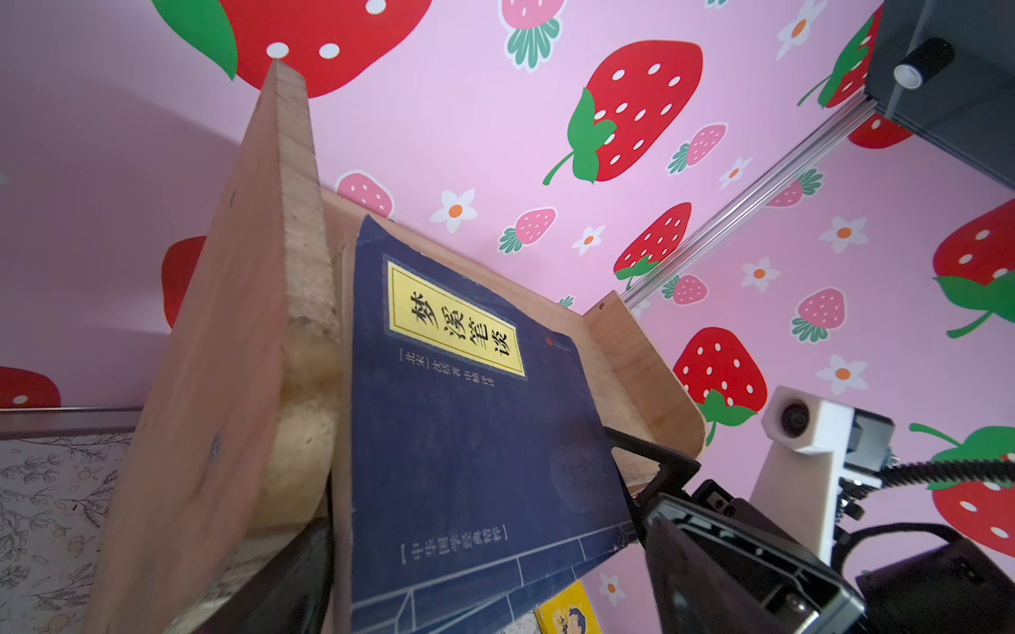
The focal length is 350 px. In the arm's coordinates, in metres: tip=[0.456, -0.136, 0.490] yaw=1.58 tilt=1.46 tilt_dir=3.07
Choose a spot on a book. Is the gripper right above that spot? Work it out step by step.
Book: at (467, 439)
Where the gripper would land: (440, 574)
Gap right in the image ≈ 0.002 m
Gap up in the image ≈ 0.044 m
Image right, in the arm's axes = (cos(yaw), sin(yaw)) = (cos(1.58), sin(1.58)) = (-0.009, 1.000)
Image up, in the arm's axes = (-sin(yaw), cos(yaw)) = (-1.000, -0.009)
Move = gap right · image right + gap up · image up = 0.002 · (-0.009, 1.000) + 0.044 · (-1.000, -0.009) = (-0.044, 0.002) m
Goal = tip + move = (0.456, -0.136) + (-0.044, 0.002) = (0.412, -0.134) m
Distance to move = √((-0.044)² + 0.002²) = 0.044 m
Lined up (within 0.02 m)? 0.044 ≥ 0.02, so no
